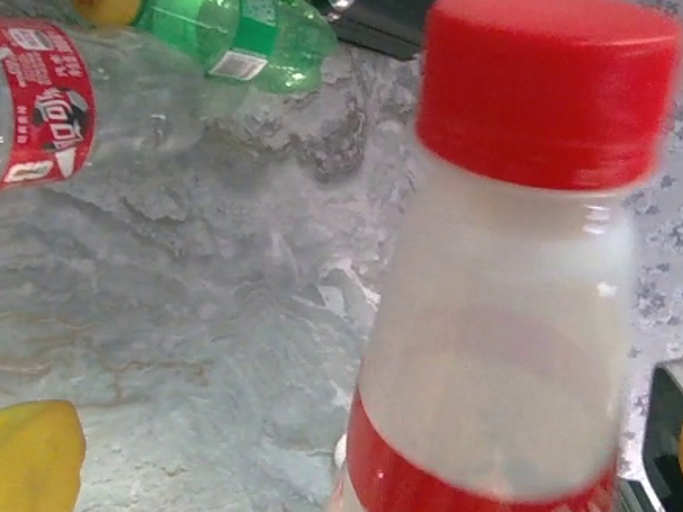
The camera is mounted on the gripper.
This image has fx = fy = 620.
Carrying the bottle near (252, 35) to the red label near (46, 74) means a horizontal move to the left in the frame.
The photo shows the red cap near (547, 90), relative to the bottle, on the right.
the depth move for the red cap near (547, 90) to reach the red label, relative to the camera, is farther
